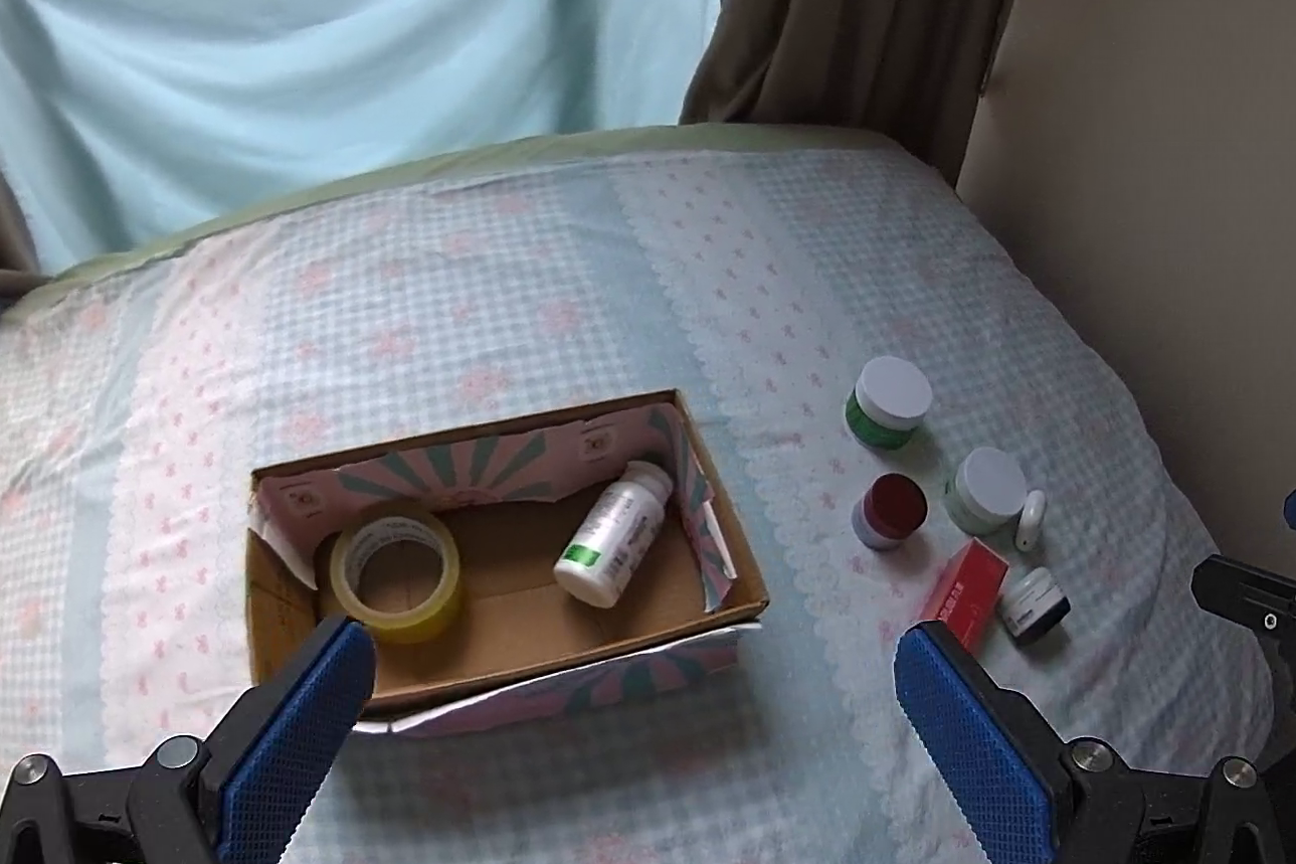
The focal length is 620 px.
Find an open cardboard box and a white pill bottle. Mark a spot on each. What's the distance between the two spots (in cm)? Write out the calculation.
Open cardboard box: pixel (744, 581), depth ≈ 36.9 cm
White pill bottle: pixel (613, 536), depth ≈ 42.3 cm
Gap in the image plane ≈ 8.4 cm
Depth gap = 42.3 − 36.9 = 5.4 cm
Total distance = √(gap in the image plane² + depth gap²) = √(8.4² + 5.4²) = 10.0 cm
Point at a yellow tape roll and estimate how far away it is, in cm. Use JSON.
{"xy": [397, 576], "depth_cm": 44.1}
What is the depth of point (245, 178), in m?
0.843
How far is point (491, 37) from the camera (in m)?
0.808
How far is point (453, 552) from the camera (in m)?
0.418
